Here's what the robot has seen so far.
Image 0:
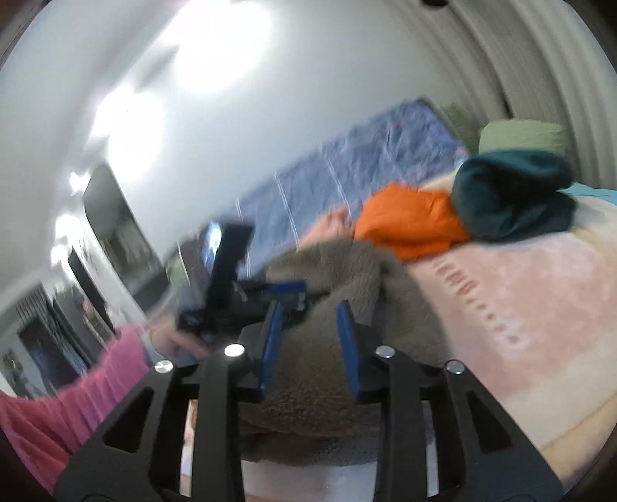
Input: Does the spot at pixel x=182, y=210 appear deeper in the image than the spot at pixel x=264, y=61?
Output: yes
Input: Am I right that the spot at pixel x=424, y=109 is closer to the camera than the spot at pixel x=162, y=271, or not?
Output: yes
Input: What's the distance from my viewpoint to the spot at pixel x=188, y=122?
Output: about 1.5 meters
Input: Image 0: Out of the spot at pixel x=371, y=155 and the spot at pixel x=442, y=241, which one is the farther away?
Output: the spot at pixel x=371, y=155
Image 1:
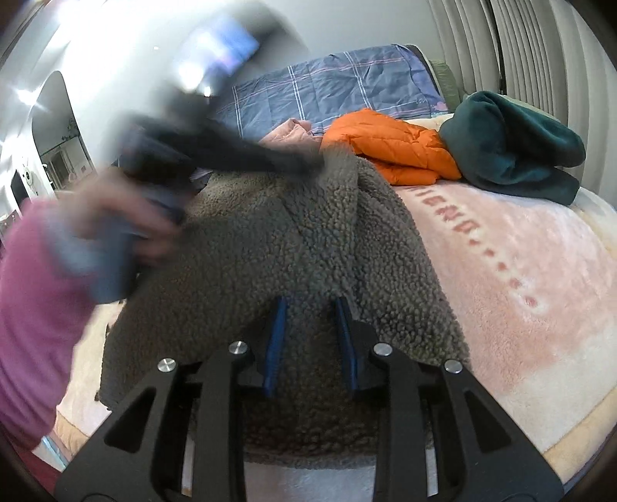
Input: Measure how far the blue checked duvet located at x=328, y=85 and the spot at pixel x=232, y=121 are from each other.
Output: about 0.5 meters
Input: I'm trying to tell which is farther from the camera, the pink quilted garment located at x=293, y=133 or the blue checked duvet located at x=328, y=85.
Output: the blue checked duvet
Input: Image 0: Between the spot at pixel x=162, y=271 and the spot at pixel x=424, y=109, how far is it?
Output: about 3.9 meters
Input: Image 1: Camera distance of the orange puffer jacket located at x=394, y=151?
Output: about 0.3 meters
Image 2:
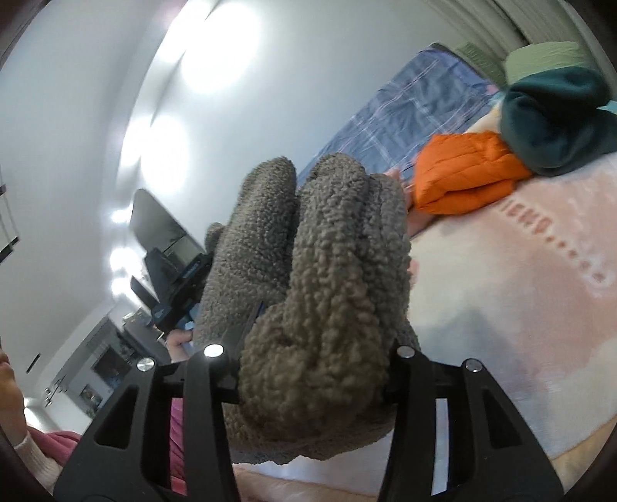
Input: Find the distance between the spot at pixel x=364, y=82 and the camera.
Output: about 1.1 meters
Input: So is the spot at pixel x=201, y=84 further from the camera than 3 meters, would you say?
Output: no
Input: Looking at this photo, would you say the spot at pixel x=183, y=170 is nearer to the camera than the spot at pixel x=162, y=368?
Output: no
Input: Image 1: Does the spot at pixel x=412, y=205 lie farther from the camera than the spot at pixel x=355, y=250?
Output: yes
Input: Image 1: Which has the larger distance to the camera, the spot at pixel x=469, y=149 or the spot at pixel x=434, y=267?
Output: the spot at pixel x=469, y=149
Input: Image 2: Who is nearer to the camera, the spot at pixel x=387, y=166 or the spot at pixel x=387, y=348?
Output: the spot at pixel x=387, y=348
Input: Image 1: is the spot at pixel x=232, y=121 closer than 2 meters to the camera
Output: yes
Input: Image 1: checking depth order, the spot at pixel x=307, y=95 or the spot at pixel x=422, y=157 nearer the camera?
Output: the spot at pixel x=422, y=157
